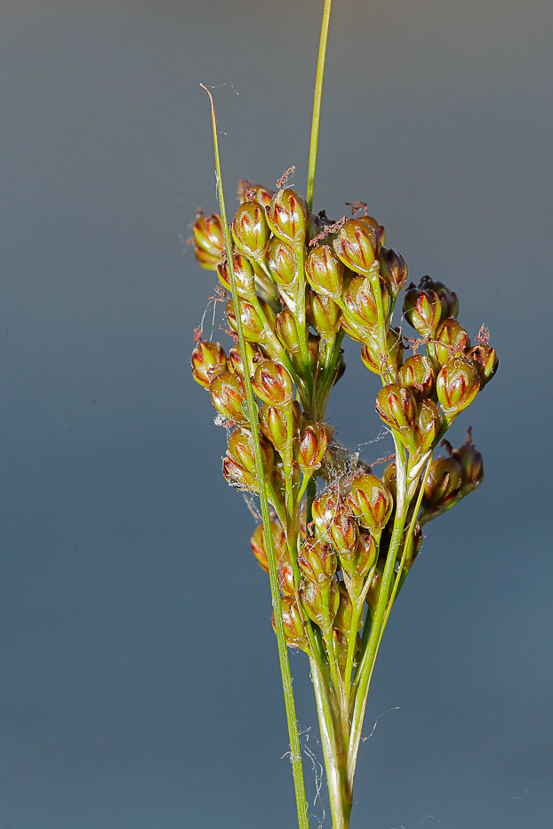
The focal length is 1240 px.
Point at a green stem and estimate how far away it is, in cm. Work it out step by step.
Location: (377, 614)
Edge pixels: (350, 785), (398, 441)
Apparent span = √((398 - 350)² + (785 - 441)²) = 347 px
Actual span ≈ 1.6 cm
Distance = focal length × actual span / apparent span = 1240 × 1.6 / 347 = 5.7 cm
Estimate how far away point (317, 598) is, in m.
0.057
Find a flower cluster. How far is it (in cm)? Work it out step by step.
Location: (303, 449)
Edge pixels: (294, 191), (348, 795)
Apparent span = √((348 - 294)² + (795 - 191)²) = 606 px
Actual span ≈ 2.8 cm
Distance = focal length × actual span / apparent span = 1240 × 2.8 / 606 = 5.7 cm
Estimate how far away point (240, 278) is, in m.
0.058
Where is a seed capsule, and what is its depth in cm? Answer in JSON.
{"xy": [371, 503], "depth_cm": 5.6}
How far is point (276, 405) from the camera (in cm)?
5.6
